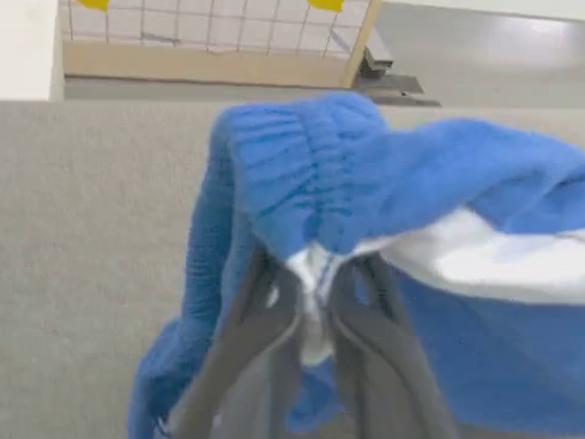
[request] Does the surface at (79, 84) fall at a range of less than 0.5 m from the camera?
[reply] no
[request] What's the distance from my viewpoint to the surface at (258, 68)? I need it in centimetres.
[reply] The surface at (258, 68) sits about 95.4 cm away.
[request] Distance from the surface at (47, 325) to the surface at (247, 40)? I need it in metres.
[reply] That's roughly 0.719 m.
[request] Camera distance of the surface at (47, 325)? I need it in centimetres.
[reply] Around 26.8 cm.
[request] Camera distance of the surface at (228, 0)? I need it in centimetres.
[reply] The depth is 84.4 cm.
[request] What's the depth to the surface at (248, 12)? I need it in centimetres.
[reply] It's about 86.7 cm away.
